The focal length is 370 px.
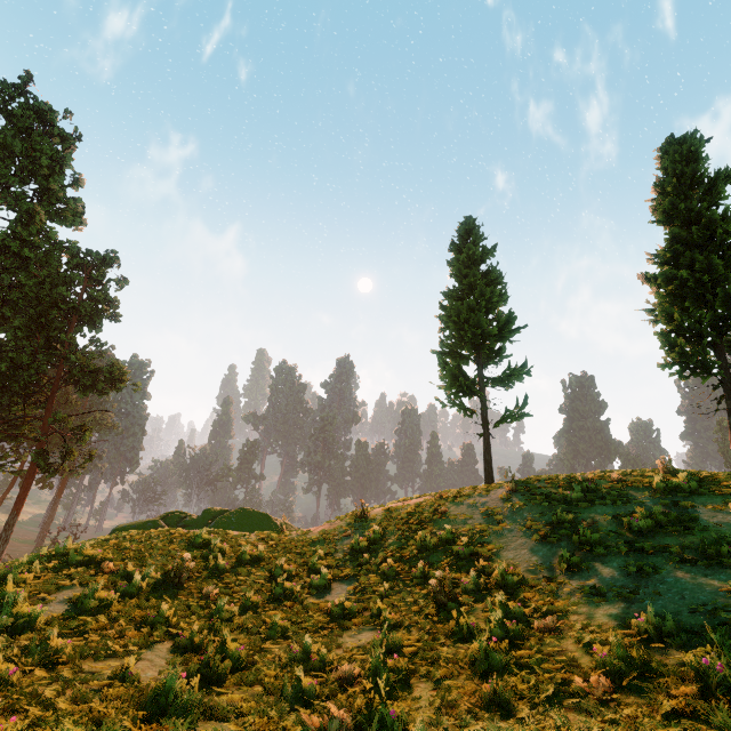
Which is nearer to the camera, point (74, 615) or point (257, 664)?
point (257, 664)

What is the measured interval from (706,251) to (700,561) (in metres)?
14.1

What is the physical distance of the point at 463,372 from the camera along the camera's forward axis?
1942 centimetres

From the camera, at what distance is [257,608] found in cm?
852

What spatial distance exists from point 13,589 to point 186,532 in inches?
258

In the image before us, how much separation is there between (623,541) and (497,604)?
3963 mm

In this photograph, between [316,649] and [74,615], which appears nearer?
[316,649]

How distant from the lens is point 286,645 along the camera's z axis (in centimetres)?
677

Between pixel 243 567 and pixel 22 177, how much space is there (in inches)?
1592

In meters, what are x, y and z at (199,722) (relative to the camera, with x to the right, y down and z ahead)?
(-1.82, 3.91, 4.00)

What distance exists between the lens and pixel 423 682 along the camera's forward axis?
5125 millimetres

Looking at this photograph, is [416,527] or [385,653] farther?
[416,527]

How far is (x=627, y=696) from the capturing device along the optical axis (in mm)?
4031

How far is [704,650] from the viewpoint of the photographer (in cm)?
461

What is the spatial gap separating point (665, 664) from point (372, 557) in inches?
333

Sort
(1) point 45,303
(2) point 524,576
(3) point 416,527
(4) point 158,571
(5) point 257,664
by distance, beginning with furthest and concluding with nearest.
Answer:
(1) point 45,303 → (3) point 416,527 → (4) point 158,571 → (2) point 524,576 → (5) point 257,664

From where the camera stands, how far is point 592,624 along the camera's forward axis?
5.96m

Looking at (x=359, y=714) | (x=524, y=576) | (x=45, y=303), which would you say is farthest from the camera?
(x=45, y=303)

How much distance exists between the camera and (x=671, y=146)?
18.1 meters

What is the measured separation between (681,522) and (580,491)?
2821 millimetres

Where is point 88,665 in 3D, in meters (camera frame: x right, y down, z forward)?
(-3.75, 4.06, 4.95)

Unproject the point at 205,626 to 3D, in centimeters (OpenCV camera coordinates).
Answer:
(-300, 489, 684)

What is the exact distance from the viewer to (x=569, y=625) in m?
6.11
